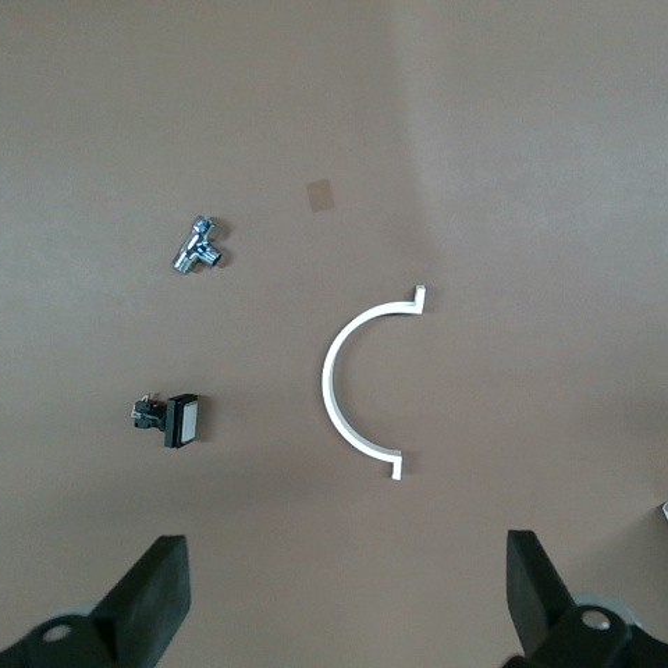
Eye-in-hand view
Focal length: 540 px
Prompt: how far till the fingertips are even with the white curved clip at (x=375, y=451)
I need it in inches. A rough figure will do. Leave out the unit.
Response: 15

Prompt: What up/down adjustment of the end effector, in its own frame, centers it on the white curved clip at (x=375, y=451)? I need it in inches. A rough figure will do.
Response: down by 3

